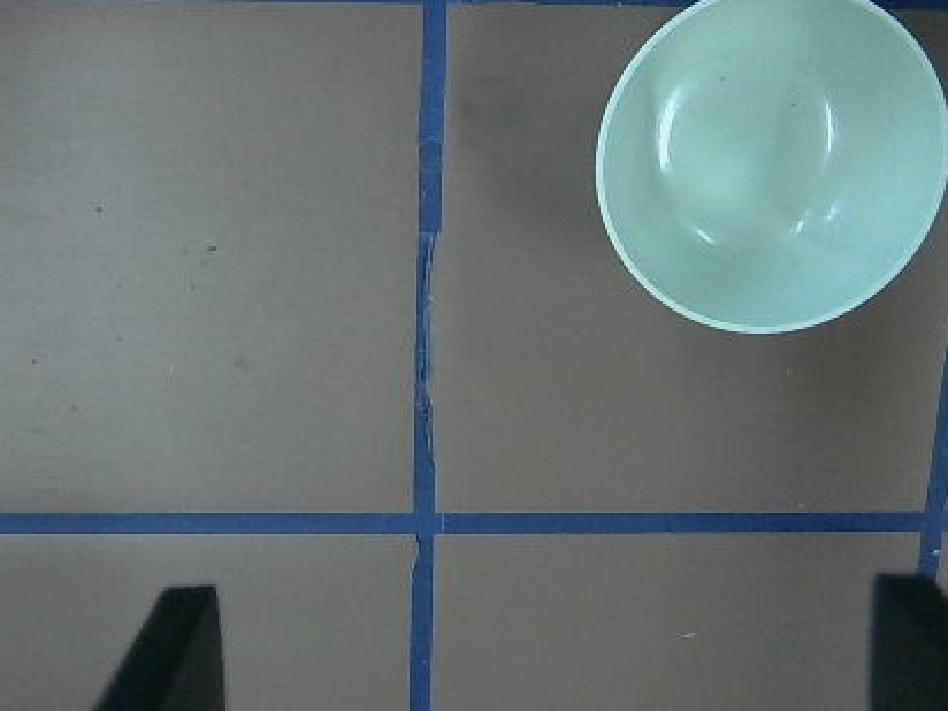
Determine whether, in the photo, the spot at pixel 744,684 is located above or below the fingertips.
below
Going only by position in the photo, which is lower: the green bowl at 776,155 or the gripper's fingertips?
the gripper's fingertips
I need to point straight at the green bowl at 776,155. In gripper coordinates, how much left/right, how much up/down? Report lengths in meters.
right 0.120 meters, up 0.052 meters
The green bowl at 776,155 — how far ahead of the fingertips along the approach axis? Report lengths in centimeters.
30.0 centimeters
